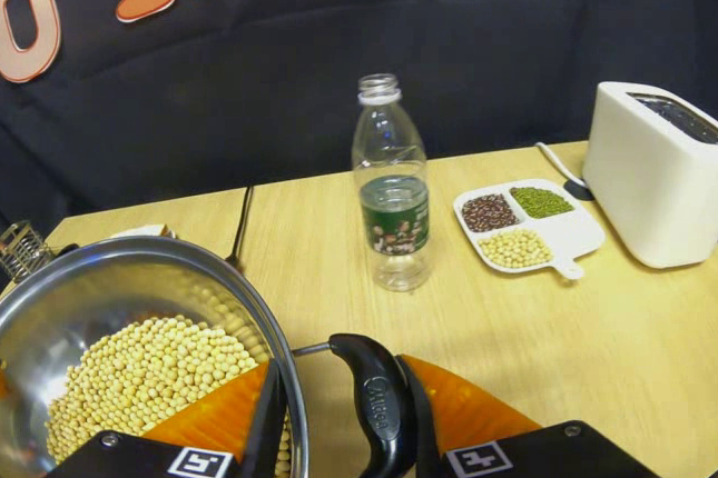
What is the distance between the camera and the bottle (cm)?
25.6 cm
How wide is the bottle where the fingers would close on it (cm)?
5.5 cm
